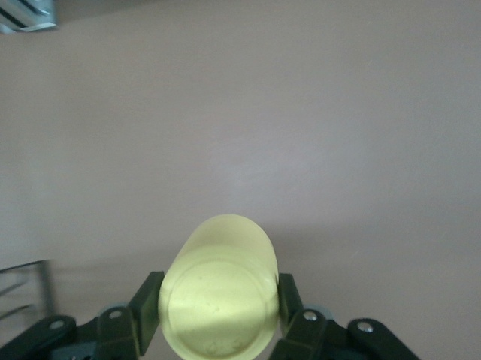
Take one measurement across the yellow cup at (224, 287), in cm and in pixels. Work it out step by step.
Actual size ≈ 5.4 cm
Endpoints: (161, 287), (276, 287)
Apparent size = 276 - 161 = 115 px
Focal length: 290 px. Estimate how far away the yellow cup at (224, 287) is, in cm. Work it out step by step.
Distance = focal length * actual size / apparent size = 290 * 5.4 / 115 = 13.6 cm
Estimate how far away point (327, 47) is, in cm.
37.8
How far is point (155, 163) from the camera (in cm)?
38.5
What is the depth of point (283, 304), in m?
0.13
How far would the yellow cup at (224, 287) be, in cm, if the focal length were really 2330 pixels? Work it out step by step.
Distance = focal length * actual size / apparent size = 2330 * 5.4 / 115 = 109.4 cm
